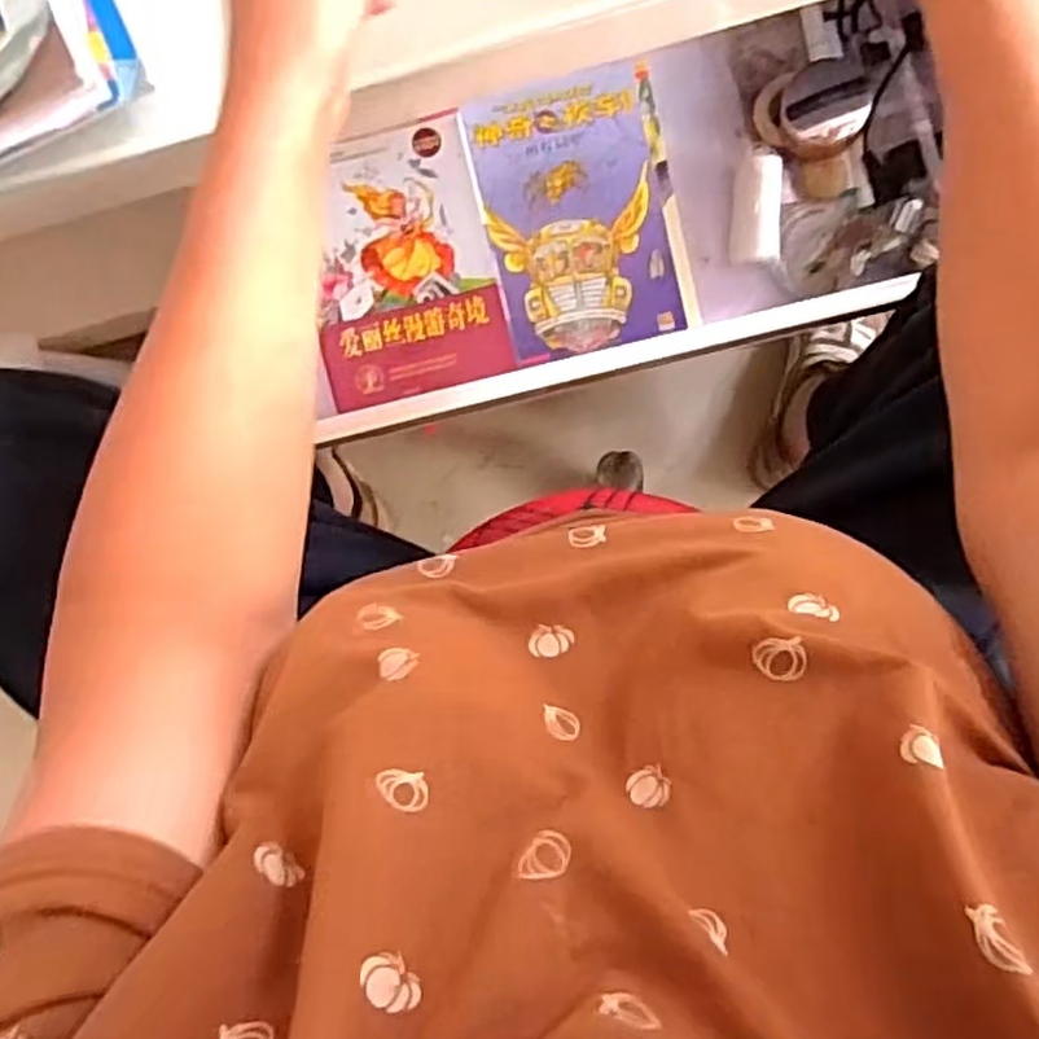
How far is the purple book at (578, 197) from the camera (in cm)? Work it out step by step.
Edges: (551, 81), (611, 347)
Actual span ~ 22.2 cm
Span in pixels = sqrt((611 - 551)**2 + (347 - 81)**2) = 273 px
Focal length ~ 860 px
Depth = focal length * actual span / span in pixels = 860 * 22.2 / 273 = 69.9 cm
